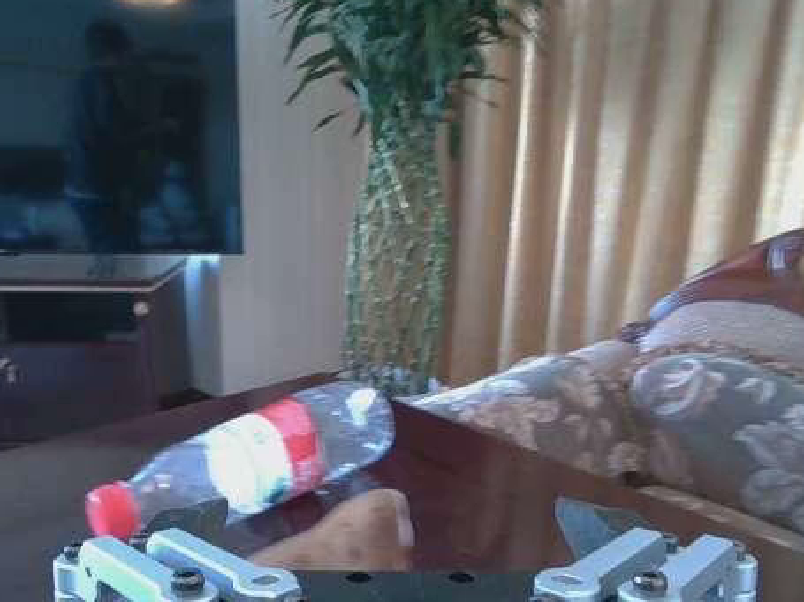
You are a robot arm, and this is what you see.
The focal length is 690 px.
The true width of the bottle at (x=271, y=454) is 2.4 in.
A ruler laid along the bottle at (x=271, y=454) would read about 8.4 in.
